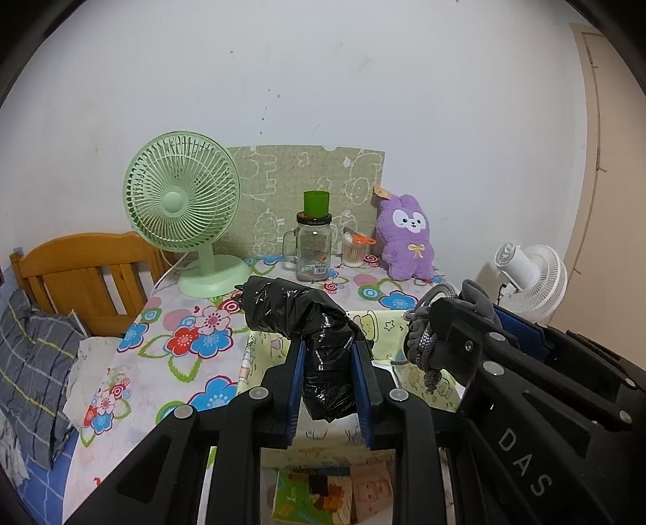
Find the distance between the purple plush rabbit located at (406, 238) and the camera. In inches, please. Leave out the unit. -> 21.3
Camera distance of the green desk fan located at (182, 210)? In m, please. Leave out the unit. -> 0.333
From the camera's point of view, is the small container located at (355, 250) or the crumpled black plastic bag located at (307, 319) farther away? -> small container
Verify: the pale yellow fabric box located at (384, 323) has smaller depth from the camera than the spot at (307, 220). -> Yes.
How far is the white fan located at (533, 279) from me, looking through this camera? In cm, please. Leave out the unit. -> 58.5
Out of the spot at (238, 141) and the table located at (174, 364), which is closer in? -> table located at (174, 364)
